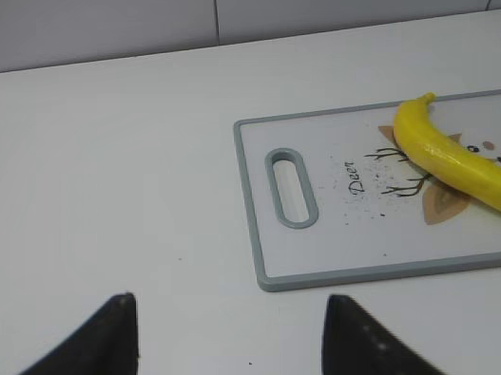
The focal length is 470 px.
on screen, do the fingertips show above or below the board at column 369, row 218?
below

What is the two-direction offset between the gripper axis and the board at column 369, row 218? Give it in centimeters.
right by 13.3 cm, then down by 9.0 cm

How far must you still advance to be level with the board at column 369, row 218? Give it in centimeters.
30.0 cm

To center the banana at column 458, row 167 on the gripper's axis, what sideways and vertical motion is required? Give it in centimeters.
right by 21.1 cm, then down by 4.4 cm

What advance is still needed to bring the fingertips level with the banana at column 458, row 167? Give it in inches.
12.2 in

